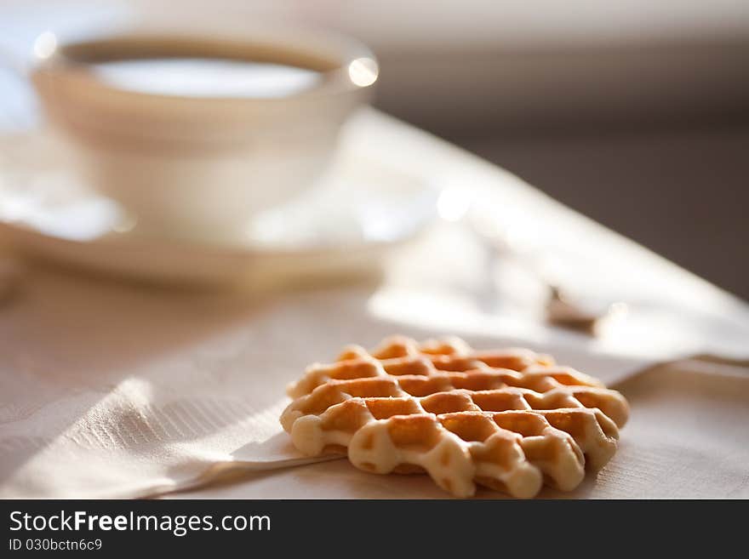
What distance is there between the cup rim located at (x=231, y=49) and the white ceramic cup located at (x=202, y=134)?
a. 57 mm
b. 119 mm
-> a.
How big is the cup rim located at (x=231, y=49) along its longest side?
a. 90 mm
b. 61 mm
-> a.
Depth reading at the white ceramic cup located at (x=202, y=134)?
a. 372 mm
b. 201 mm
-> a.
